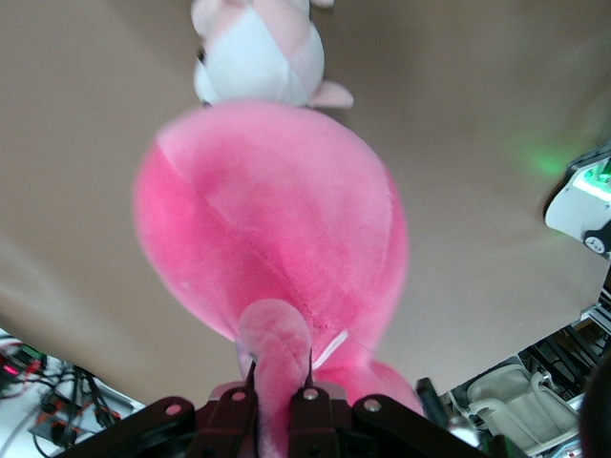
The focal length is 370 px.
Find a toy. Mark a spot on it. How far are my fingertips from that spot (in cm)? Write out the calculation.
Where the fingertips would meet: at (283, 365), depth ≈ 16.4 cm
Toy: at (270, 224), depth ≈ 16.6 cm
Ahead = object depth - fingertip depth = 16.6 - 16.4 = 0.2 cm
Right of the fingertips ≈ -0.6 cm
Down from the fingertips ≈ -6.2 cm
Straight-line distance = √(ahead² + right² + down²) = √(0.2² + (-0.6)² + (-6.2)²) = 6.2 cm
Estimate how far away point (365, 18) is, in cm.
44.0
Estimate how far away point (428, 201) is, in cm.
65.7
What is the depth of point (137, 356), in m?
0.653
